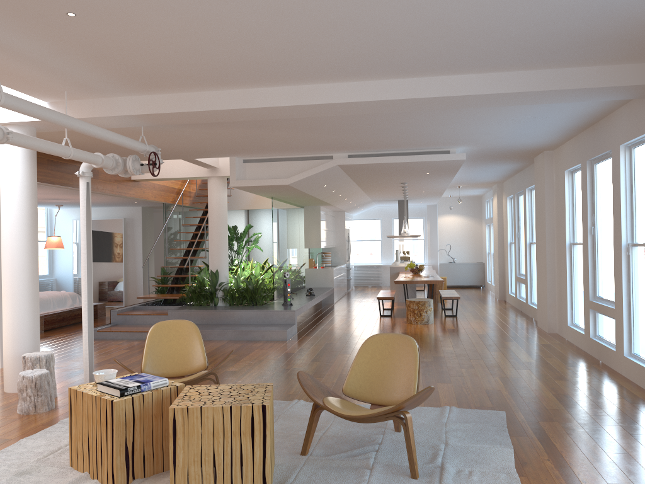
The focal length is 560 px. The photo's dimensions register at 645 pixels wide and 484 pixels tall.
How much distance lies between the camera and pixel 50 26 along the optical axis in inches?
138

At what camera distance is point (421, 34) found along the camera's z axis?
3.76 metres

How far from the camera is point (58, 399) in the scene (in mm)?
5197

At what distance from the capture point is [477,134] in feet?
22.6

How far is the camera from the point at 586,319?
686cm

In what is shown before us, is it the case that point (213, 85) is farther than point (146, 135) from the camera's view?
No

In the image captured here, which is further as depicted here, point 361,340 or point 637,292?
point 361,340

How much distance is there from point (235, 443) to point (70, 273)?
465 inches

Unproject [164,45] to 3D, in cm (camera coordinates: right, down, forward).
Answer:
(-110, -136, 389)

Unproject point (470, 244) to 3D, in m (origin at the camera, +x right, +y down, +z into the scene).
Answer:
(4.46, 0.07, 16.87)

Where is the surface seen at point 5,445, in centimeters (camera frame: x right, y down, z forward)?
(-227, 146, 400)

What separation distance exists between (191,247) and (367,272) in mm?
7730

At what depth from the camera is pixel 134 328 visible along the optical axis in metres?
8.68

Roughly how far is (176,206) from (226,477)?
9386mm

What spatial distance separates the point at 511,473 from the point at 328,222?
1107 cm

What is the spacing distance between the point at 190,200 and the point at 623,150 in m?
8.96

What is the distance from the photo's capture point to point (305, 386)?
12.0 ft

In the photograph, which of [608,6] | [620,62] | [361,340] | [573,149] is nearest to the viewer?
[608,6]

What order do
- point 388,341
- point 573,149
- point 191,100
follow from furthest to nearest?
point 573,149 → point 191,100 → point 388,341

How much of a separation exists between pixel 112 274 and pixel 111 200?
2632 millimetres

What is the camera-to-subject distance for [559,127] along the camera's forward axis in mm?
6562

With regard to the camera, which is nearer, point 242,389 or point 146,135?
point 242,389

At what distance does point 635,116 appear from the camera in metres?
5.24
